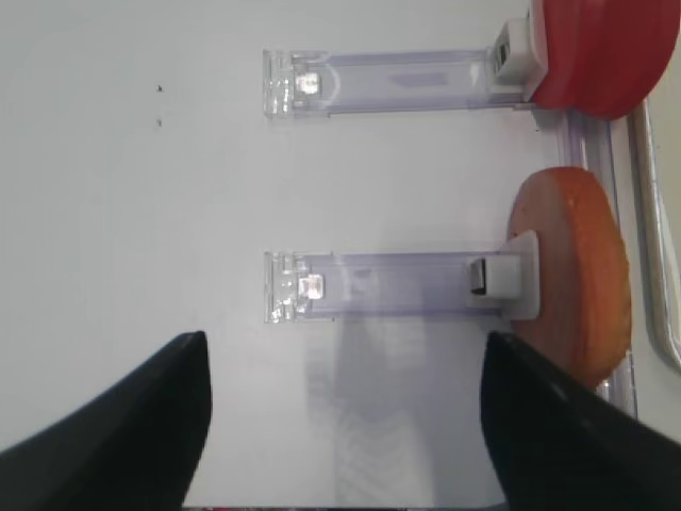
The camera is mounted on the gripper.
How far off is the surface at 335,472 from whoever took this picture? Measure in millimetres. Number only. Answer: 268
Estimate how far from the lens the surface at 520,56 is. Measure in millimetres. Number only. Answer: 254
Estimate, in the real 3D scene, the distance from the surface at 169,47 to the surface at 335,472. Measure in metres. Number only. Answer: 0.253
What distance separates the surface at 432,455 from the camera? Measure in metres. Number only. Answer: 0.267
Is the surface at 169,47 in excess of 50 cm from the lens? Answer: No
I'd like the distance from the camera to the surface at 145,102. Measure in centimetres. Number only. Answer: 30.2
